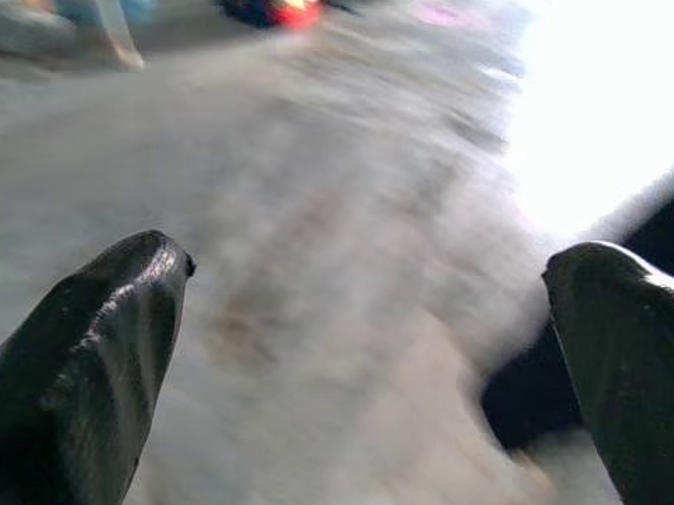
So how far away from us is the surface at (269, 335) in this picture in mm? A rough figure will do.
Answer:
Depth: 934 millimeters.
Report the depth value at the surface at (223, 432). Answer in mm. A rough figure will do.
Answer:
The surface at (223, 432) sits about 829 millimeters away.
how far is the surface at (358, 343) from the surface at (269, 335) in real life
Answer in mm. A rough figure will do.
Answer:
approx 144 millimeters
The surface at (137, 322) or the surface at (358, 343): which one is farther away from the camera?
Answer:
That's the surface at (358, 343).
